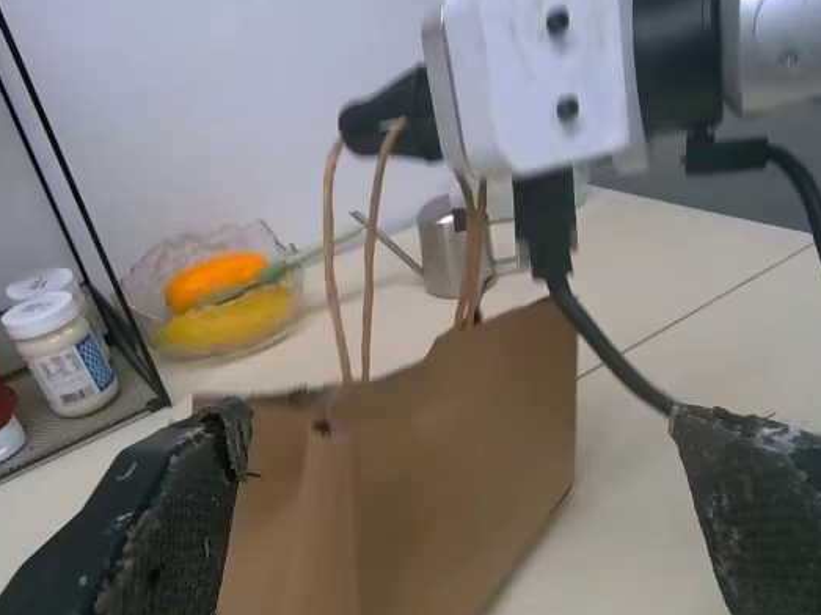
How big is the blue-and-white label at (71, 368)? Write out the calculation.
True size ≈ 4.6 cm
Endpoints: (63, 350), (86, 400)
Apparent size = √((86 − 63)² + (400 − 350)²) = 55 px
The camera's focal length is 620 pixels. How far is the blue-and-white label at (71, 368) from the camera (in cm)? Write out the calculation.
Distance from the camera = focal length × true size ÷ apparent size = 620 × 4.6 ÷ 55 = 51.9 cm
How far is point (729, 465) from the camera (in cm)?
8.4
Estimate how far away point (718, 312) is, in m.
0.519
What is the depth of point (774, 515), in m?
0.074
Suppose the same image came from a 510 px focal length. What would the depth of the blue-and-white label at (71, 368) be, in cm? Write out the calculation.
Distance from the camera = focal length × true size ÷ apparent size = 510 × 4.6 ÷ 55 = 42.7 cm
